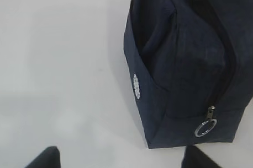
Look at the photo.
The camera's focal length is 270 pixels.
the lunch bag at x=198, y=53 camera distance: 25 centimeters
L/R of the lunch bag at x=198, y=53 w.r.t. gripper: Right
